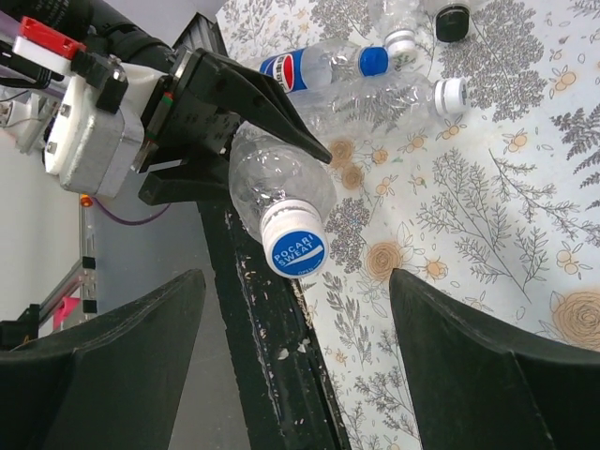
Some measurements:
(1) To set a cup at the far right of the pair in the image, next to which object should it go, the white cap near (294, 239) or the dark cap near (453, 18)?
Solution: the dark cap
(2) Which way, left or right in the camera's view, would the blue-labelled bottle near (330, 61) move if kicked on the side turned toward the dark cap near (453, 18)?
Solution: left
